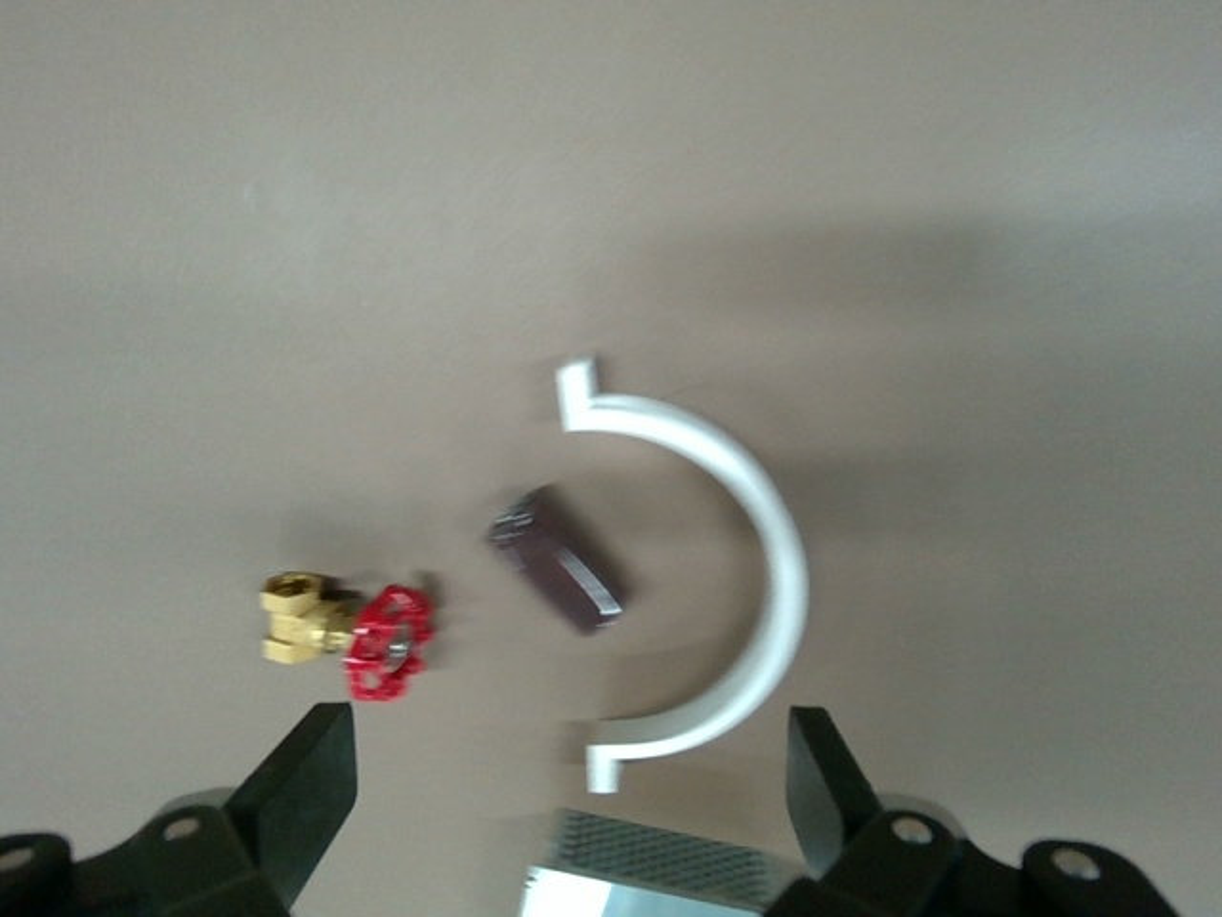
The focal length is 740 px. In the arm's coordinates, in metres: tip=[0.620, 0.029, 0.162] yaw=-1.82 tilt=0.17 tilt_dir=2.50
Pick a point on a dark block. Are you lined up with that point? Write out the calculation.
Dark block: pixel (554, 560)
Going straight down, the gripper lands at: (618, 515)
Error right in the picture ≈ -0.025 m
Error up in the picture ≈ -0.012 m
Picture right, in the arm's axes = (cos(yaw), sin(yaw)) = (cos(-1.82), sin(-1.82)) = (-0.247, -0.969)
Picture up, in the arm's axes = (-sin(yaw), cos(yaw)) = (0.969, -0.247)
Move = error right × picture right + error up × picture up = -0.025 × (-0.247, -0.969) + (-0.012) × (0.969, -0.247) = (-0.005, 0.027) m
Target = tip + move = (0.620, 0.029) + (-0.005, 0.027) = (0.615, 0.056) m
Length of the move = √((-0.005)² + 0.027²) = 0.027 m
Lined up (within 0.02 m)? 0.027 ≥ 0.02, so no
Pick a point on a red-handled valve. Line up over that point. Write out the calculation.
Red-handled valve: pixel (363, 633)
Going straight down, the gripper lands at: (618, 515)
Error right in the picture ≈ -0.103 m
Error up in the picture ≈ -0.039 m
Picture right, in the arm's axes = (cos(yaw), sin(yaw)) = (cos(-1.82), sin(-1.82)) = (-0.247, -0.969)
Picture up, in the arm's axes = (-sin(yaw), cos(yaw)) = (0.969, -0.247)
Move = error right × picture right + error up × picture up = -0.103 × (-0.247, -0.969) + (-0.039) × (0.969, -0.247) = (-0.012, 0.109) m
Target = tip + move = (0.620, 0.029) + (-0.012, 0.109) = (0.608, 0.138) m
Length of the move = √((-0.012)² + 0.109²) = 0.110 m
Lined up to begin with (within 0.02 m)? 0.110 ≥ 0.02, so no
